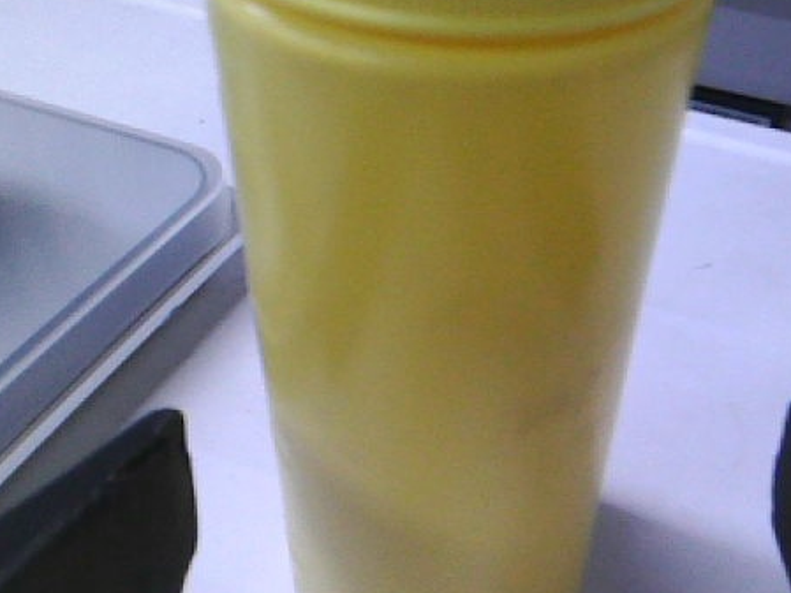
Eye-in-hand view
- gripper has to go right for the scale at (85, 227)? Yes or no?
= No.
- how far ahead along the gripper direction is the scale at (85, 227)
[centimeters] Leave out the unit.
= 11.6
